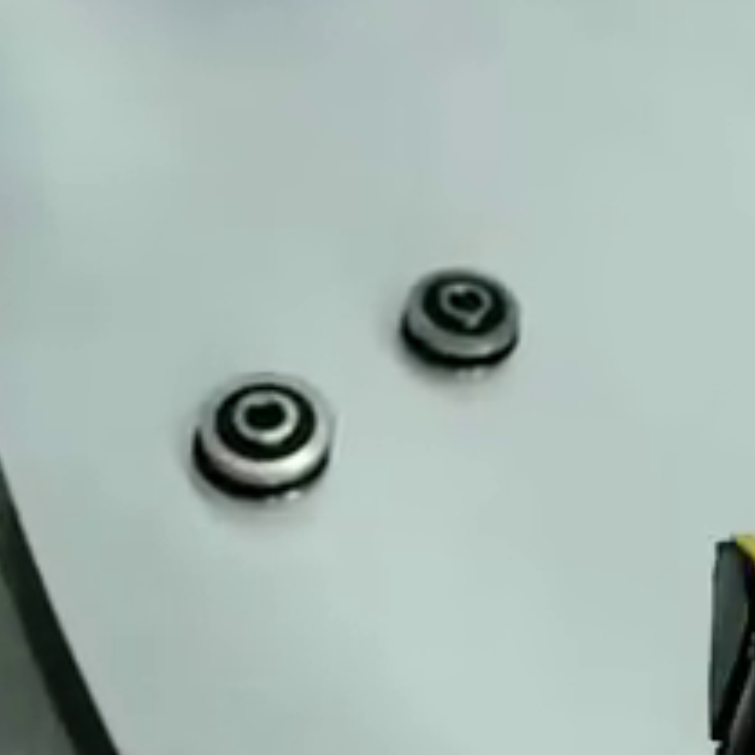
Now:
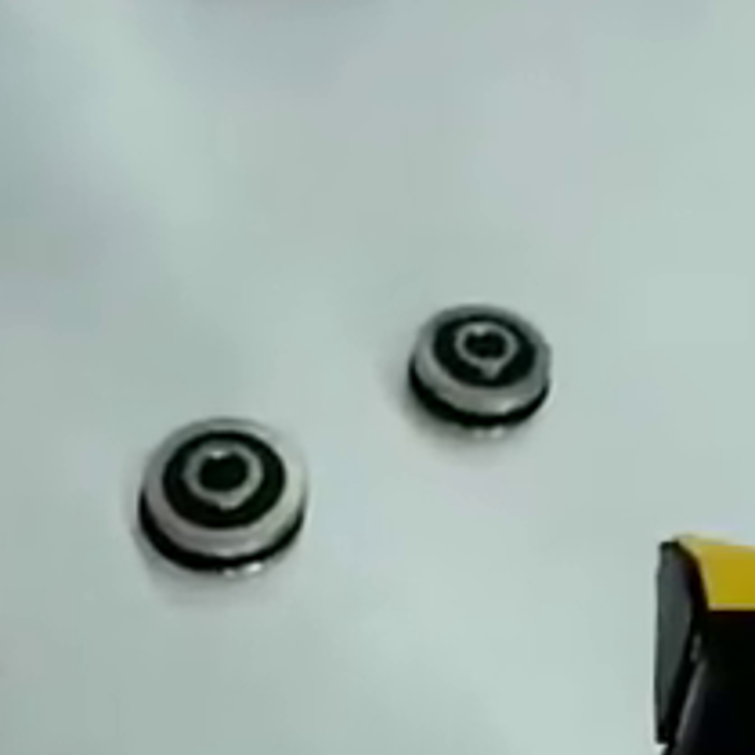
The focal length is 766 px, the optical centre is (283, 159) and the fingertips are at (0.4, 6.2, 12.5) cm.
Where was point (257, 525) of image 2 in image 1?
[295, 457]
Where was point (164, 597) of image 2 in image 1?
[221, 525]
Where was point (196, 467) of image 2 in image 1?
[243, 413]
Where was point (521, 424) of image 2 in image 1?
[499, 365]
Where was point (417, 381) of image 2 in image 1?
[408, 332]
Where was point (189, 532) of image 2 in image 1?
[239, 466]
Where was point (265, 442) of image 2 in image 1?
[296, 390]
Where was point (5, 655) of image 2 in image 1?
[91, 585]
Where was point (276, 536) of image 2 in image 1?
[311, 467]
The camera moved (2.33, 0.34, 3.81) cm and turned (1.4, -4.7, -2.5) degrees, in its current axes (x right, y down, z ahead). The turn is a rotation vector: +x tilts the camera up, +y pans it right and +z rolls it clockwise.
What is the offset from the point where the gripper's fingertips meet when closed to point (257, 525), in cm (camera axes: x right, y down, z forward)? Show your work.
Same point in image 1: (295, 457)
Lens distortion: noticeable, but triangulation still works here
Corrected for the turn = (295, 457) rotated by (-1.4, 4.7, 2.5) degrees = (345, 482)
Shift in x = 345 − 257 = 88 px
Pixels from centre = 345 − 283 = 62 px
Depth = (focal length × move right − pixels from centre × move ahead) ÷ shift = (766 × 2.33 − 62 × 3.81) ÷ 88 = (1784.78 − 236.22) ÷ 88 = 1548.56 ÷ 88 = 17.6 cm
Right of the camera ≈ -0.6 cm
Down from the camera ≈ 9.2 cm
From the fingertips = (right, down, depth) − fingertips = (-0.6, 9.2, 17.6) − (0.4, 6.2, 12.5) = (-1.0, 3.0, 5.1) cm
Is that point where the fingertips would close? no
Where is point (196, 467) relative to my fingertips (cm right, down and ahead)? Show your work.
Same point in image 1: (243, 413)
Lens distortion: noticeable, but triangulation still works here
Corrected for the turn = (243, 413) rotated by (-1.4, 4.7, 2.5) degrees = (294, 433)
Shift in x = 294 − 196 = 98 px
Pixels from centre = 294 − 283 = 11 px
Depth = (focal length × move right − pixels from centre × move ahead) ÷ shift = (766 × 2.33 − 11 × 3.81) ÷ 98 = (1784.78 − 41.91) ÷ 98 = 1742.87 ÷ 98 = 17.8 cm
Right of the camera ≈ -2.1 cm
Down from the camera ≈ 7.6 cm
From the fingertips = (right, down, depth) − fingertips = (-2.1, 7.6, 17.8) − (0.4, 6.2, 12.5) = (-2.5, 1.4, 5.3) cm
Is that point where the fingertips would close? no
